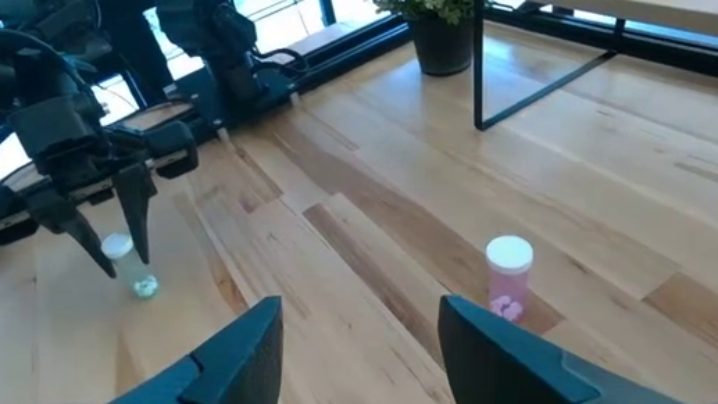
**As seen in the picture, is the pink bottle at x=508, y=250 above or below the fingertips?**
In the picture, the pink bottle at x=508, y=250 is above the fingertips.

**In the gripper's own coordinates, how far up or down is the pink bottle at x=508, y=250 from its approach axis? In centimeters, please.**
The up/down move of the end effector in its own frame that lines it up with the pink bottle at x=508, y=250 is 4.8 cm down.

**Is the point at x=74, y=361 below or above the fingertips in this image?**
In the image, the point at x=74, y=361 is below the fingertips.

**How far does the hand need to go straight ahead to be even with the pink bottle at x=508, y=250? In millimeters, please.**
Around 156 mm to go.

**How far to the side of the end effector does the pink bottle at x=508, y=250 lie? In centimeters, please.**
Roughly 10.0 cm to the right for the pink bottle at x=508, y=250.

